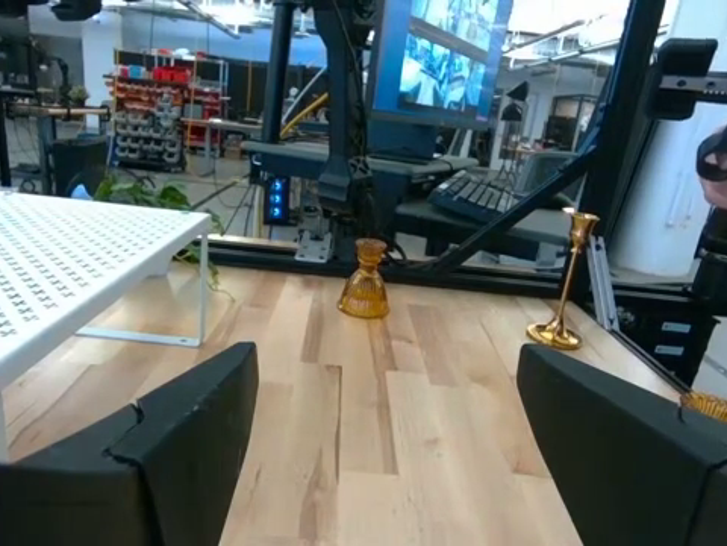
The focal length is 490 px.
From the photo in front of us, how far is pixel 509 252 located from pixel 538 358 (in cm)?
84.6

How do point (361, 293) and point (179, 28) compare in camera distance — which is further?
point (179, 28)

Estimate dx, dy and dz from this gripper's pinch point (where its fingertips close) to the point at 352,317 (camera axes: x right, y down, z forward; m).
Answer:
(-0.021, 0.036, 0.510)

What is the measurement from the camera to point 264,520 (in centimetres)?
31.7

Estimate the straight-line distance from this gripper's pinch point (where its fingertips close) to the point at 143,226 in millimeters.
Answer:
360

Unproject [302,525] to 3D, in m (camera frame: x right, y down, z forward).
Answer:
(-0.041, 0.166, 0.319)

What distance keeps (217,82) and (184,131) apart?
39.5cm

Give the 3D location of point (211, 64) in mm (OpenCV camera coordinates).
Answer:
(-1019, -1392, 3244)

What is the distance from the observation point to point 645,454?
6.9 cm

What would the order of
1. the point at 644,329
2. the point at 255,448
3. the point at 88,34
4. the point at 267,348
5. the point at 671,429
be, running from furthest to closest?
1. the point at 88,34
2. the point at 644,329
3. the point at 267,348
4. the point at 255,448
5. the point at 671,429

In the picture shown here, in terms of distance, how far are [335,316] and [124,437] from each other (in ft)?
1.816

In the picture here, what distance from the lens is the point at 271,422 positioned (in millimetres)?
413

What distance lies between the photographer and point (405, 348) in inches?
22.24

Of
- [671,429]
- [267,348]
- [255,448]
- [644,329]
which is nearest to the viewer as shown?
[671,429]

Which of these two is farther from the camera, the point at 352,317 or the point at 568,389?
the point at 352,317

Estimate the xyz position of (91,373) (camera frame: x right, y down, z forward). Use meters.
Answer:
(-0.252, 0.093, 0.443)

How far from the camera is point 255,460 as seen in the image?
0.368m

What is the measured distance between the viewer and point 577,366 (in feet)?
0.301

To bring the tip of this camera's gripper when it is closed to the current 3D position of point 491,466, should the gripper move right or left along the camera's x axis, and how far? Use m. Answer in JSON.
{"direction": "right", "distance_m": 0.097}

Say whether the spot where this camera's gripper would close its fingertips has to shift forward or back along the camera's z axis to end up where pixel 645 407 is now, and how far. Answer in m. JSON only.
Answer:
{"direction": "back", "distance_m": 0.034}

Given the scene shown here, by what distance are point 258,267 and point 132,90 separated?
3044 mm

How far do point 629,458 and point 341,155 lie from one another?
62.0cm

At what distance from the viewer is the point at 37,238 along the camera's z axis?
0.347m

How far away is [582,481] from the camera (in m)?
0.085

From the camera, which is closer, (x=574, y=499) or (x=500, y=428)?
(x=574, y=499)

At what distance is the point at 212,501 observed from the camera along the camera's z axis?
7.9 cm

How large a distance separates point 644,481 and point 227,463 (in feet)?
0.216
